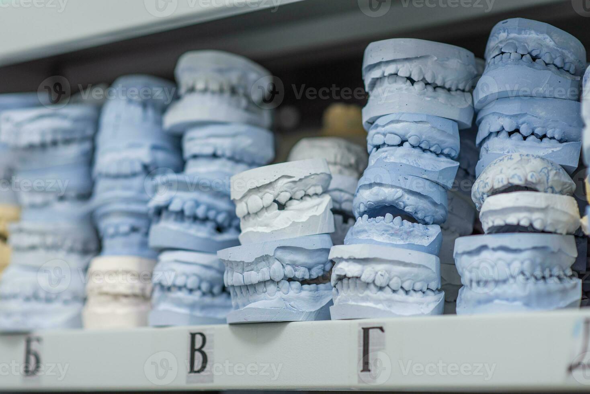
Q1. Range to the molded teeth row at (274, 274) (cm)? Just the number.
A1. 66

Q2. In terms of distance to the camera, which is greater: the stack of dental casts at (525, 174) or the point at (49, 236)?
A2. point at (49, 236)

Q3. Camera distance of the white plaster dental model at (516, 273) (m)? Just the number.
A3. 0.60

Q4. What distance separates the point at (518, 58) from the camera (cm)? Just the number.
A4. 65

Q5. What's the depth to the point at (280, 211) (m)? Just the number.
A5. 0.67

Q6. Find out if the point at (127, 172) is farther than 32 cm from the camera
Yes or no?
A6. yes

